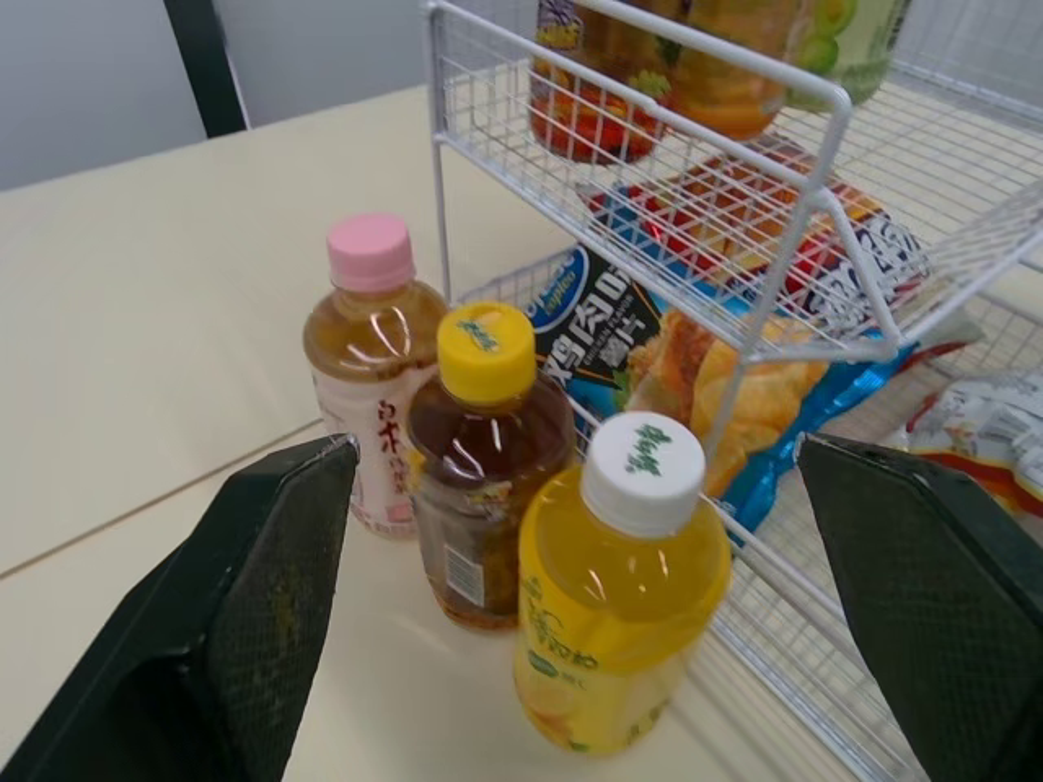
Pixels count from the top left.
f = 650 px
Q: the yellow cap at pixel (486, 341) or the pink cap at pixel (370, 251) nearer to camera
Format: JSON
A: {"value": "yellow cap"}
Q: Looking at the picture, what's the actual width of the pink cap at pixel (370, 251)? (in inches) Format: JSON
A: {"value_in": 1.1}
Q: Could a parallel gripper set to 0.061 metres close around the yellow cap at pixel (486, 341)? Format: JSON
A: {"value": true}
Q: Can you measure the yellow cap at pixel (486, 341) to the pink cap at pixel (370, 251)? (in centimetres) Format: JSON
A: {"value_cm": 6.2}
